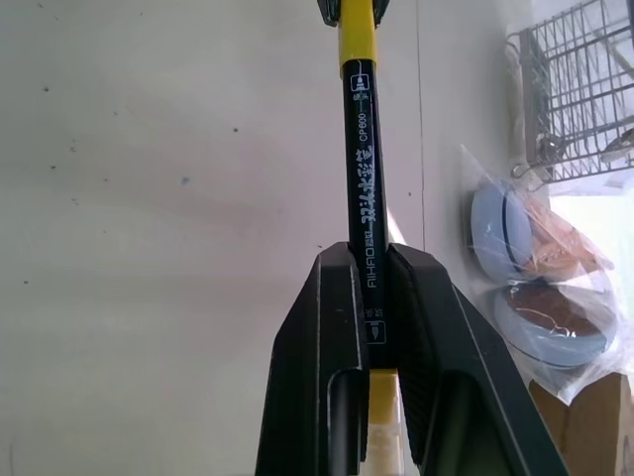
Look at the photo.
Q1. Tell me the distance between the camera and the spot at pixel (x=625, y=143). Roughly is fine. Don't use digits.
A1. eighteen inches

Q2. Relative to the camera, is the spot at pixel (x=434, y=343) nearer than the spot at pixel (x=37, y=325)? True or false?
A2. true

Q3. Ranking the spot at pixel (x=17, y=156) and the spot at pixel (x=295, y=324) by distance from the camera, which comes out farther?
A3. the spot at pixel (x=17, y=156)

